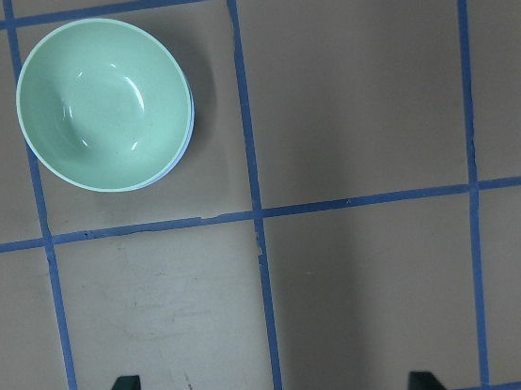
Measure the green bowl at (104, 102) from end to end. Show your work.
Actual span ~ 16.0 cm
Edges: (17, 105), (193, 105)
Apparent span = 193 - 17 = 176 px
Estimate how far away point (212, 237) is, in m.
0.501
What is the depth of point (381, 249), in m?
0.501
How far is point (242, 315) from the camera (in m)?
0.513
